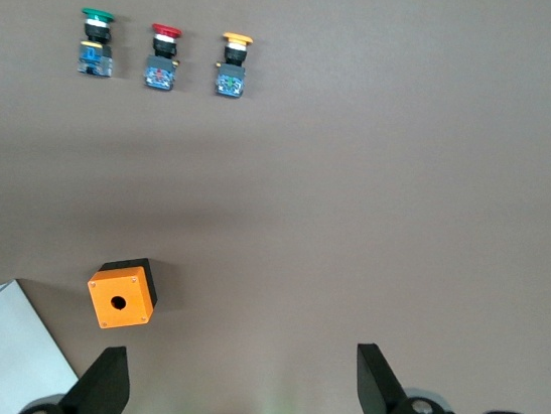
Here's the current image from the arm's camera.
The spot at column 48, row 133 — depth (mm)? 541
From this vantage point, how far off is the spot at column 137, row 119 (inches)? 21.4
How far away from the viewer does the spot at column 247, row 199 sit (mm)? 588
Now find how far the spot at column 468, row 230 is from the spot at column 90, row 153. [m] 0.590
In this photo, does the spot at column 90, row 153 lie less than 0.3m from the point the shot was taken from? No
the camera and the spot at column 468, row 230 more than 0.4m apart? Yes
